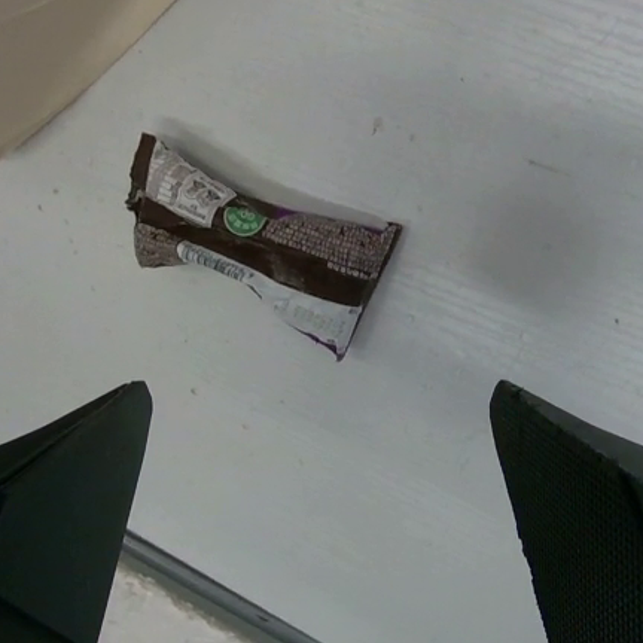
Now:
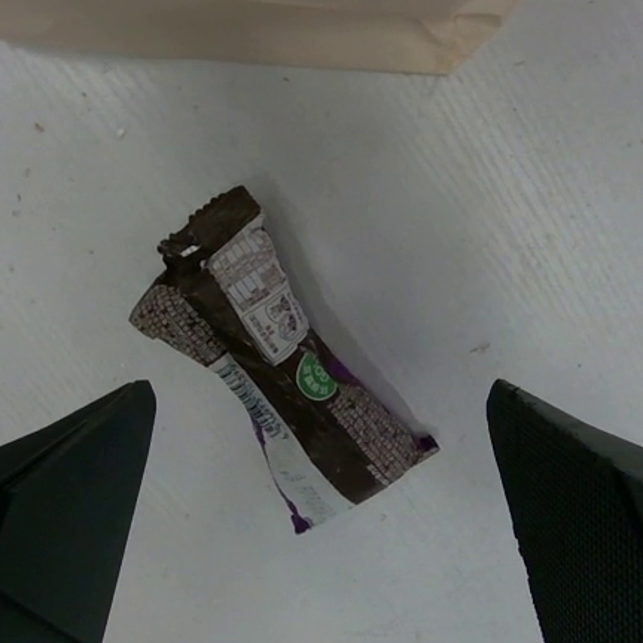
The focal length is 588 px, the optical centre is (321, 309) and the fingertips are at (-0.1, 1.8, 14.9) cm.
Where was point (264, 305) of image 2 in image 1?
[182, 192]
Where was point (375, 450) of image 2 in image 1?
[325, 249]
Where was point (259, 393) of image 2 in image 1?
[216, 255]
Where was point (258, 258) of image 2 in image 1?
[165, 166]
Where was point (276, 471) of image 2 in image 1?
[272, 309]
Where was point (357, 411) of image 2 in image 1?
[292, 227]
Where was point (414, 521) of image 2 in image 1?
[439, 307]
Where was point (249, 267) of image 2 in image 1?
[161, 175]
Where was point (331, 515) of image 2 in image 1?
[340, 325]
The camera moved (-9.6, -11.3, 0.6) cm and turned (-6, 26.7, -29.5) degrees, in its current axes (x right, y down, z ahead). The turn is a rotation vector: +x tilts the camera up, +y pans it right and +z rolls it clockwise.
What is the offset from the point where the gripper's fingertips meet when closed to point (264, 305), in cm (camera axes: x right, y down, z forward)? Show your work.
Same point in image 1: (182, 192)
Lens distortion: small
Corrected for the turn = (182, 192) rotated by (6, -26.7, 29.5) degrees = (-42, -58)
Disparity in y = -58 - 305 = -363 px
Pixels from centre = -58 - 309 = -367 px
Depth = (focal length * move down - pixels from centre * move ahead) / disparity = (588 * (-11.3) - (-367) * 0.6) / (-363) = (-6644.4 - (-220.2)) / (-363) = -6424.2 / (-363) = 17.7 cm
Right of the camera = (x - centre x) * depth / focal length = (264 - 321) * 17.7 / 588 = -1.7 cm
Down from the camera = (y - centre y) * depth / focal length = (305 - 309) * 17.7 / 588 = -0.1 cm
Offset = (right, down, depth) - fingertips = (-1.7, -0.1, 17.7) - (-0.1, 1.8, 14.9) = (-1.6, -1.9, 2.8) cm
Between the fingers? no
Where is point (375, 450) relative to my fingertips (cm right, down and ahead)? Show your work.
Same point in image 1: (325, 249)
Lens distortion: small
Corrected for the turn = (325, 249) rotated by (6, -26.7, 29.5) degrees = (93, 114)
Disparity in y = 114 - 450 = -336 px
Pixels from centre = 114 - 309 = -195 px
Depth = (focal length * move down - pixels from centre * move ahead) / disparity = (588 * (-11.3) - (-195) * 0.6) / (-336) = (-6644.4 - (-117)) / (-336) = -6527.4 / (-336) = 19.4 cm
Right of the camera = (x - centre x) * depth / focal length = (375 - 321) * 19.4 / 588 = 1.8 cm
Down from the camera = (y - centre y) * depth / focal length = (450 - 309) * 19.4 / 588 = 4.7 cm
Offset = (right, down, depth) - fingertips = (1.8, 4.7, 19.4) - (-0.1, 1.8, 14.9) = (1.9, 2.9, 4.5) cm
Between the fingers? no
